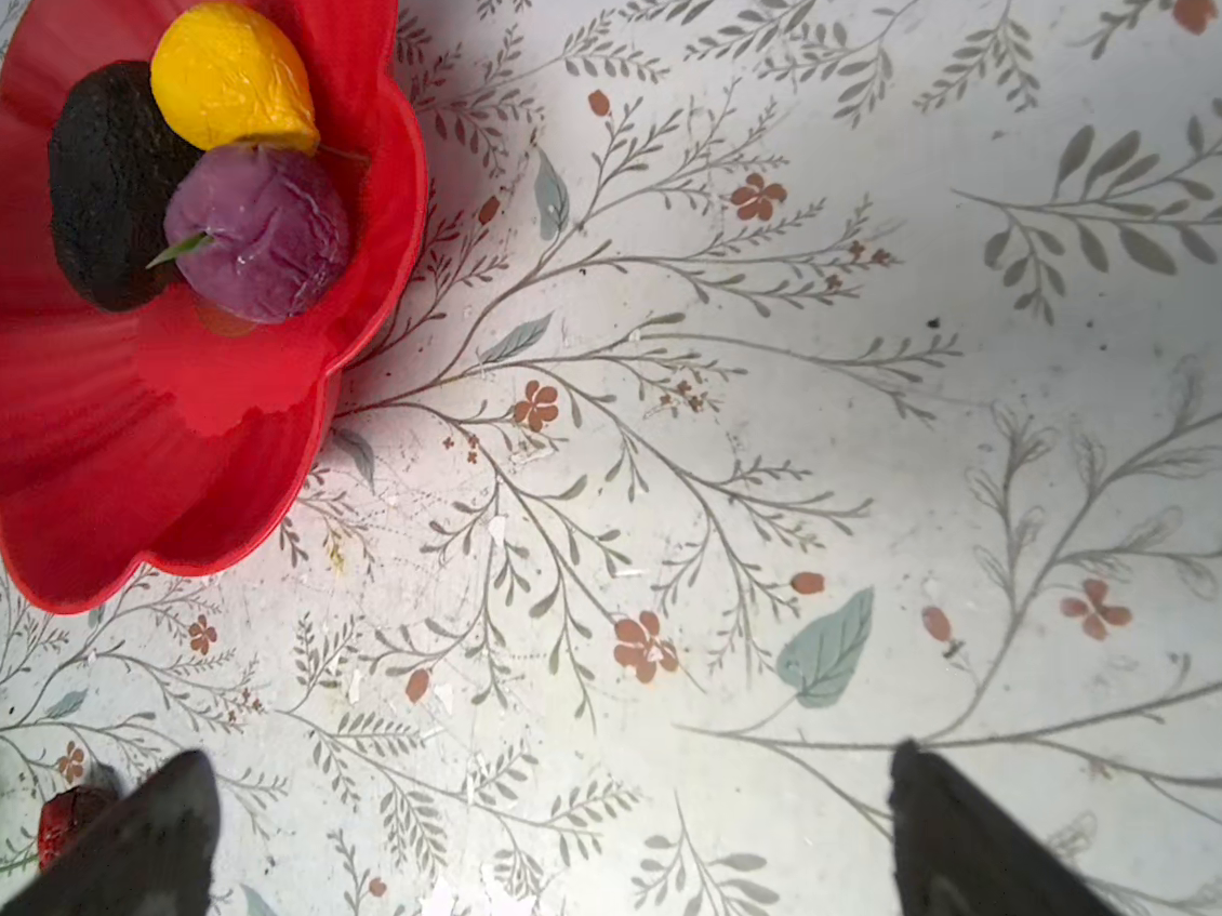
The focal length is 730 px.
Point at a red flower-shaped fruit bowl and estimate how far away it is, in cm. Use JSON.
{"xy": [132, 433], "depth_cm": 30.1}
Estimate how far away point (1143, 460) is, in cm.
16.6
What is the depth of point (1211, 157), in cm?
16.9
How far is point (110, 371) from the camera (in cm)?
31.8
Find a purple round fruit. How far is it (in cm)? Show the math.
Location: (254, 194)
Opposite edges: (197, 291), (321, 167)
Size in the image = sqrt((321 - 197)^2 + (291 - 167)^2) = 175 px
True size ≈ 5.6 cm
Distance from the camera = focal length * true size / size in the image = 730 * 5.6 / 175 = 23.4 cm
